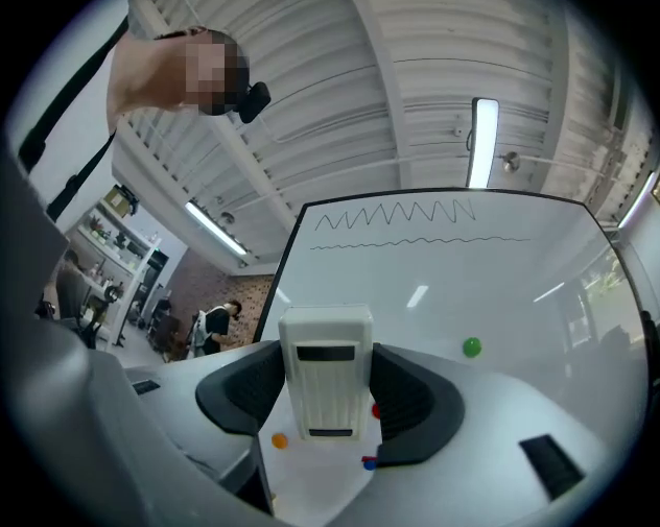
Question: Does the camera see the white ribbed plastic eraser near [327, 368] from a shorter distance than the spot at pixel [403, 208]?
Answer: Yes

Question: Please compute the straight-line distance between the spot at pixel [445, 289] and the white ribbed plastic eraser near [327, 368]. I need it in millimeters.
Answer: A string stretched from the spot at pixel [445, 289] to the white ribbed plastic eraser near [327, 368] would measure 281 millimeters.

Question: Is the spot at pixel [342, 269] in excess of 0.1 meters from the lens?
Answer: Yes

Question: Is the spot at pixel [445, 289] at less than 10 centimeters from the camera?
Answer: No

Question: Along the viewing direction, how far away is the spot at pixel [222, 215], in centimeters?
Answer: The spot at pixel [222, 215] appears at a camera distance of 188.7 centimeters.

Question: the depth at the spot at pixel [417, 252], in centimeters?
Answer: The spot at pixel [417, 252] has a depth from the camera of 32.2 centimeters.

